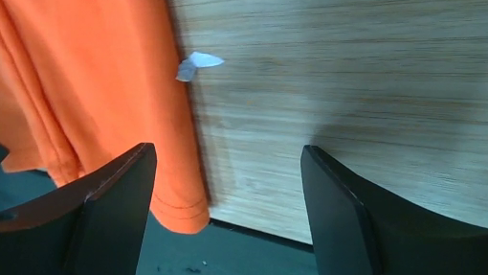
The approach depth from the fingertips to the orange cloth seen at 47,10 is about 2.8 inches.
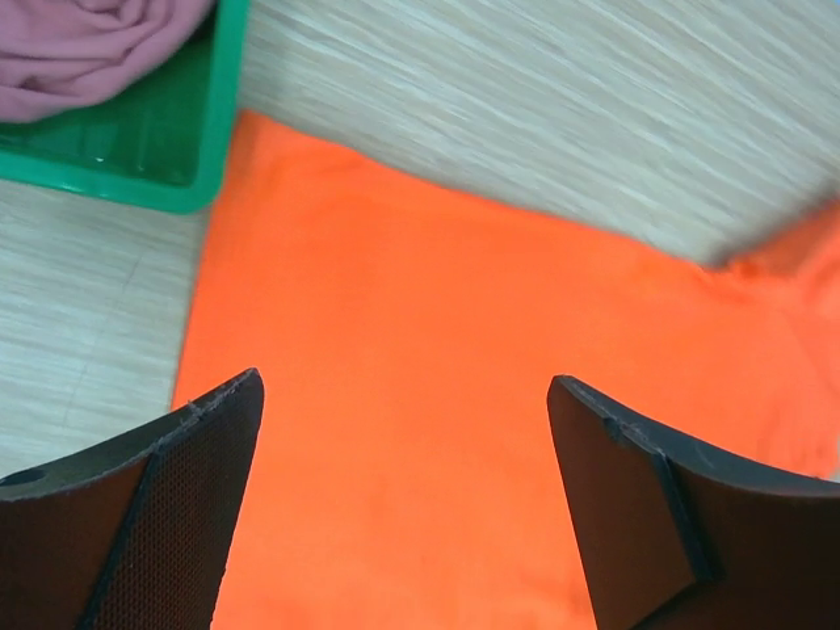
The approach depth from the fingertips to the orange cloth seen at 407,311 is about 5.4 inches.
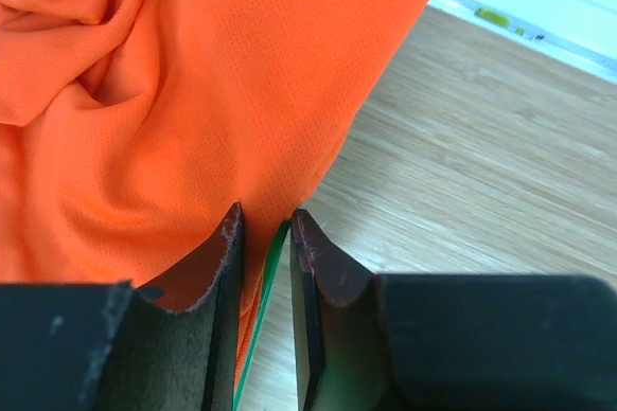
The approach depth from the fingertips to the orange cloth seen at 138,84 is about 2.1 inches.
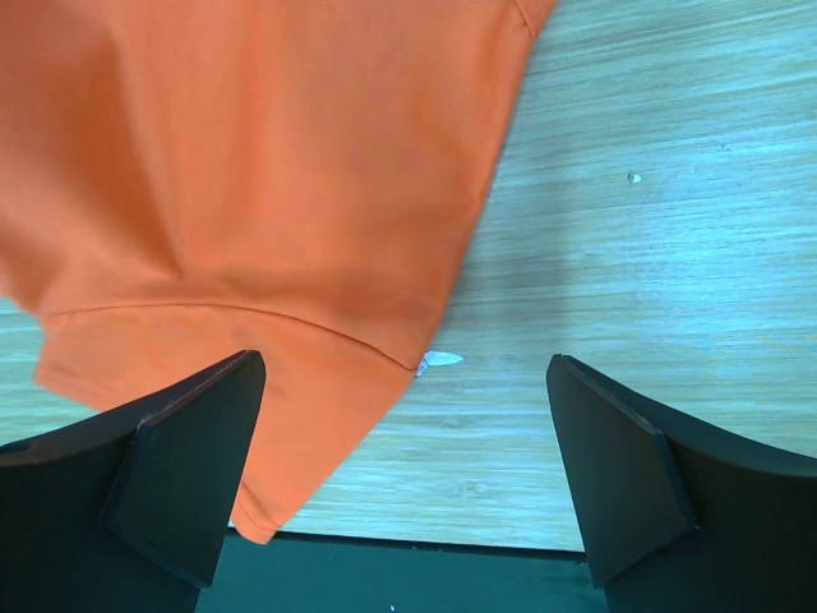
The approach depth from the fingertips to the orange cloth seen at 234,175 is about 4.1 inches.
